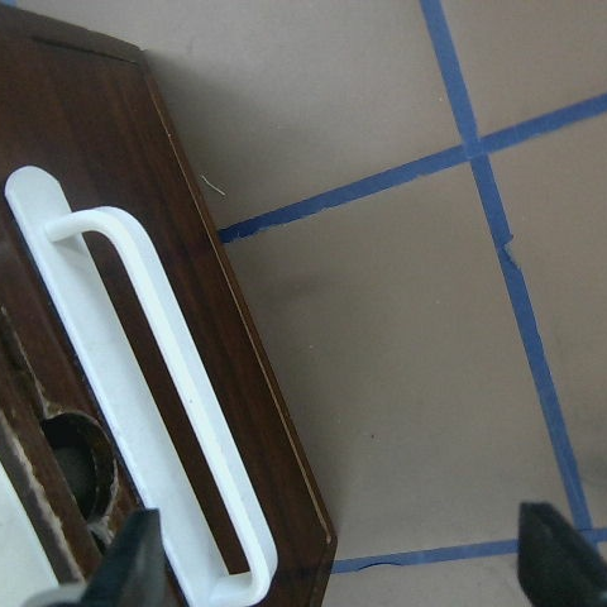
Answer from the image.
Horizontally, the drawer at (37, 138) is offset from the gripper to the left.
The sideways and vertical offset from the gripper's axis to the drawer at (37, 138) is 4.4 inches left and 4.6 inches up.
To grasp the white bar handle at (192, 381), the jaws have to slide left.
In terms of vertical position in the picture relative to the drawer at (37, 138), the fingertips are further down.
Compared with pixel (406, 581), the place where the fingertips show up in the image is higher.
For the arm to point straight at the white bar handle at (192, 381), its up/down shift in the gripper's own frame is 1.1 inches up.
